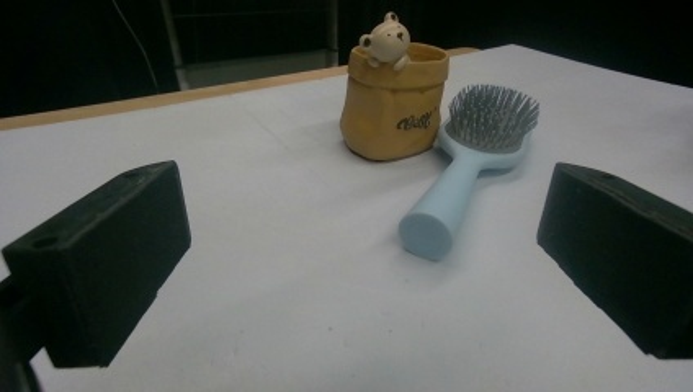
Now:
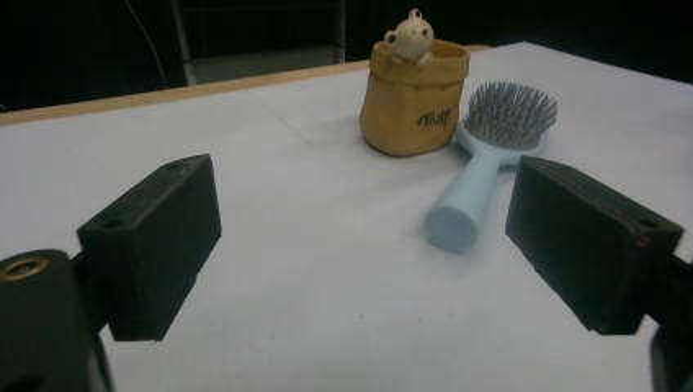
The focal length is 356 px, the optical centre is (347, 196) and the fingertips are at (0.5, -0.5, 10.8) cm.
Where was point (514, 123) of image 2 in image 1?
[494, 126]
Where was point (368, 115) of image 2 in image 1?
[347, 119]
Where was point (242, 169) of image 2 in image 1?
[218, 176]
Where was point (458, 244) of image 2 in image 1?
[432, 251]
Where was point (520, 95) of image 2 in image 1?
[502, 98]
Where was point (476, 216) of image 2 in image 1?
[451, 222]
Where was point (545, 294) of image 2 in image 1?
[525, 301]
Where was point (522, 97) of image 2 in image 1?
[503, 100]
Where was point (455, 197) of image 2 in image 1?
[430, 203]
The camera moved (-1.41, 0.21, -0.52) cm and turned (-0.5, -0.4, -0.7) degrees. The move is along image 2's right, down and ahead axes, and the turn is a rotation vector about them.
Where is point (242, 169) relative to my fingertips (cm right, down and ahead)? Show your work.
Match in image 1: (218, 176)
Lens distortion: small
Without the rotation = (218, 176) rotated by (0.5, 0.4, 0.7) degrees = (221, 171)
Disparity in x = 221 - 242 = -21 px
Pixels from centre = 221 - 347 = -126 px
Depth = (focal length * move right - pixels from centre * move ahead) / disparity = (356 * (-1.41) - (-126) * (-0.52)) / (-21) = (-501.96 - 65.52) / (-21) = -567.48 / (-21) = 27.0 cm
Right of the camera = (x - centre x) * depth / focal length = (242 - 347) * 27.0 / 356 = -8.0 cm
Down from the camera = (y - centre y) * depth / focal length = (169 - 196) * 27.0 / 356 = -2.0 cm
Offset = (right, down, depth) - fingertips = (-8.0, -2.0, 27.0) - (0.5, -0.5, 10.8) = (-8.5, -1.5, 16.2) cm
Between the fingers? no
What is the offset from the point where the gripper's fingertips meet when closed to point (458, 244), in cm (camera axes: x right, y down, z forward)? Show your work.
Match in image 1: (432, 251)
Lens distortion: small
Without the rotation = (432, 251) rotated by (0.5, 0.4, 0.7) degrees = (434, 249)
Disparity in x = 434 - 458 = -24 px
Pixels from centre = 434 - 347 = 87 px
Depth = (focal length * move right - pixels from centre * move ahead) / disparity = (356 * (-1.41) - 87 * (-0.52)) / (-24) = (-501.96 - (-45.24)) / (-24) = -456.72 / (-24) = 19.0 cm
Right of the camera = (x - centre x) * depth / focal length = (458 - 347) * 19.0 / 356 = 5.9 cm
Down from the camera = (y - centre y) * depth / focal length = (244 - 196) * 19.0 / 356 = 2.6 cm
Offset = (right, down, depth) - fingertips = (5.9, 2.6, 19.0) - (0.5, -0.5, 10.8) = (5.4, 3.1, 8.2) cm
Between the fingers? no
